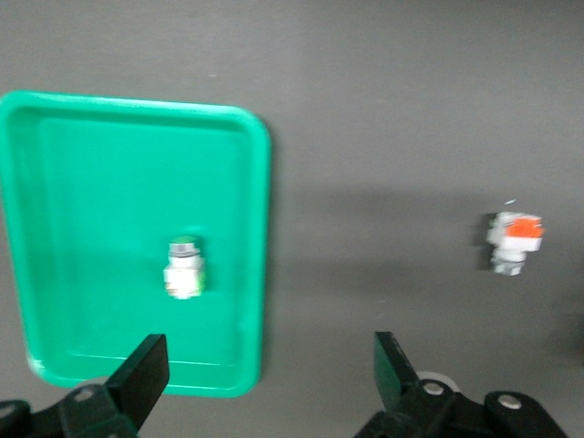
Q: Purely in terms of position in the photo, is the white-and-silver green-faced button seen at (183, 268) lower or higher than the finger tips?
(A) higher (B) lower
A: (A)
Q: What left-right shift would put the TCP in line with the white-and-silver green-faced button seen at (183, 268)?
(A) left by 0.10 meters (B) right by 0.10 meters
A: (A)
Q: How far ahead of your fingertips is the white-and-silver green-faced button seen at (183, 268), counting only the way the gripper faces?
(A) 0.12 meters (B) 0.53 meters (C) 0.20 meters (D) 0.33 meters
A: (C)
